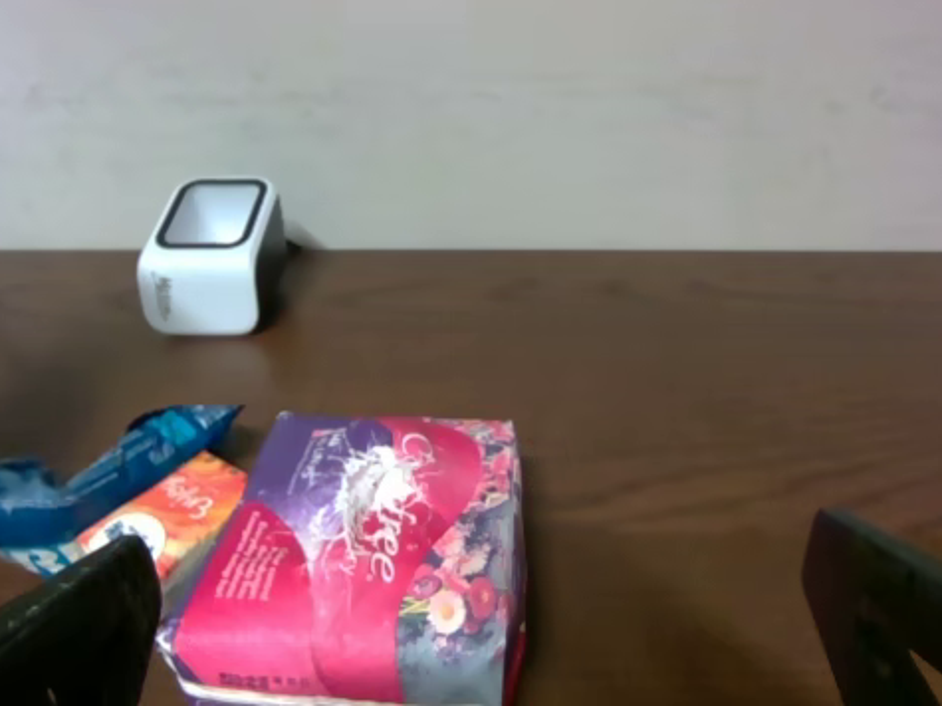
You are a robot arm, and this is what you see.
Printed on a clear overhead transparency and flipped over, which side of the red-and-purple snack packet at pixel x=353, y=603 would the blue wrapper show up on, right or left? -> right
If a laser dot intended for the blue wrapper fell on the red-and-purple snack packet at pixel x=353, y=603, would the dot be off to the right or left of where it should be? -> right
